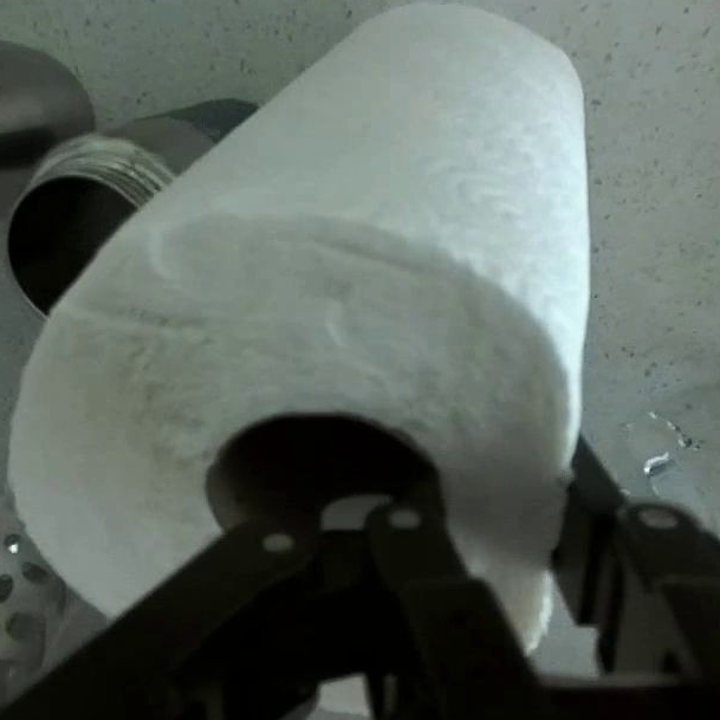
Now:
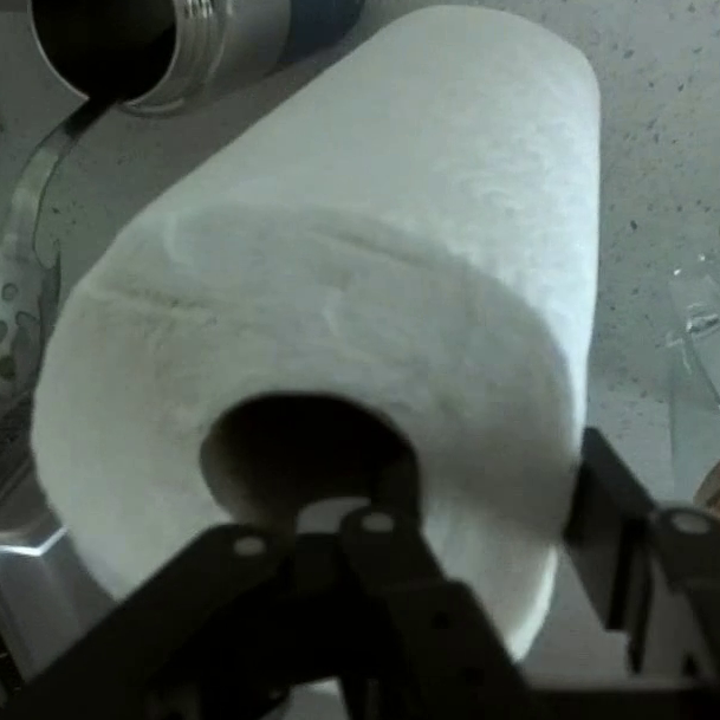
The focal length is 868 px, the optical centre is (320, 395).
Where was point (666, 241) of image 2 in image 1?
[598, 386]
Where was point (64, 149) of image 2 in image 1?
hidden
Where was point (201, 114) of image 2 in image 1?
hidden
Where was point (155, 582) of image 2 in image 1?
on the gripper
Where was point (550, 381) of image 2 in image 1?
moved
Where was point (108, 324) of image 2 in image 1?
moved
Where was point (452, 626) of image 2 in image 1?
on the gripper
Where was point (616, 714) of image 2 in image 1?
on the gripper
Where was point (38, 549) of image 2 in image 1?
out of view
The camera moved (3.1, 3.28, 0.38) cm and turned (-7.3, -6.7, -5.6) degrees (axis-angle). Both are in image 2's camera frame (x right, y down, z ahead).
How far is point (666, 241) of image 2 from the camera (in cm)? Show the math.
In image 1: (598, 386)
Lens distortion: small
Without the rotation = (598, 386) rotated by (7.3, 6.7, 5.6) degrees = (723, 306)
Shift in y = 306 - 241 = 65 px
Pixels from centre = 306 - 395 = -89 px
Depth = (focal length · move down - pixels from centre · move ahead) / shift = (868 · 3.28 - (-89) · 0.38) / 65 = (2847.04 - (-33.82)) / 65 = 2880.86 / 65 = 44.3 cm
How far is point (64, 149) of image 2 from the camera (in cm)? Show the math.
In image 1: hidden, so can't triangulate
Estimated depth ≈ 26.4 cm
